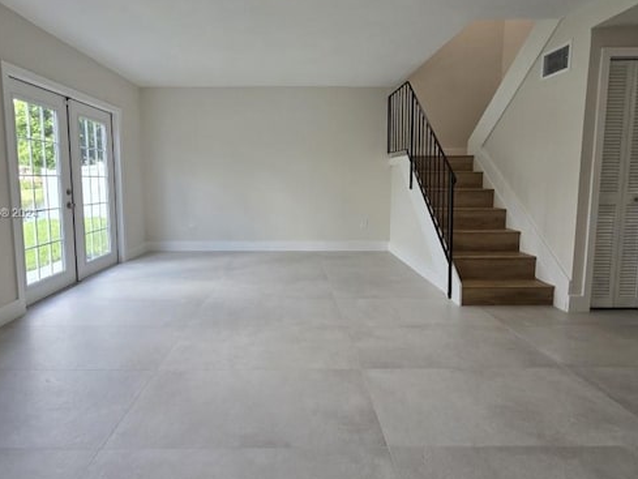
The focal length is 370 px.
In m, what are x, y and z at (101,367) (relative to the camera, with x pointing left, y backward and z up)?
(1.39, -2.27, -0.81)

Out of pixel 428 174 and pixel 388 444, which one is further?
pixel 428 174

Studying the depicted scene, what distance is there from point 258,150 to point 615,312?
4.66 metres

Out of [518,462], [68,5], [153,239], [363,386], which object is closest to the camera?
[518,462]

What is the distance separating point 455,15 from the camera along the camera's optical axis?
3.16m

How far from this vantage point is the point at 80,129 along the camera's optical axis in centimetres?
397

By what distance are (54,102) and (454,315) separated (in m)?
4.40

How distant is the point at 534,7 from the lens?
3087 mm

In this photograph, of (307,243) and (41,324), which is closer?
(41,324)

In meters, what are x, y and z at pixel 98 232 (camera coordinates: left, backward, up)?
(2.89, -4.54, 0.09)

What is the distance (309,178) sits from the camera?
5.88 metres

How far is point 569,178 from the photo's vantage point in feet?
11.2

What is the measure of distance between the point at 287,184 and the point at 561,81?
367 cm

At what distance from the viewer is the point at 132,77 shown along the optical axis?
4.88 m

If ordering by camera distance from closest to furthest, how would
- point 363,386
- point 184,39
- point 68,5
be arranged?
point 363,386 < point 68,5 < point 184,39

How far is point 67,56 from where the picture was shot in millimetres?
3527

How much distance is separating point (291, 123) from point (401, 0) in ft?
10.1

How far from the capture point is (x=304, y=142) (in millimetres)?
5788

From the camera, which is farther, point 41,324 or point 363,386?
point 41,324

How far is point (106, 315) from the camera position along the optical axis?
10.2ft

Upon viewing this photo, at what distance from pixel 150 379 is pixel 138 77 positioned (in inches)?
175

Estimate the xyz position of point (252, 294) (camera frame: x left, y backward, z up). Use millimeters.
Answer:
(705, -3791, -555)

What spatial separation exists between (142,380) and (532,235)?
377 centimetres
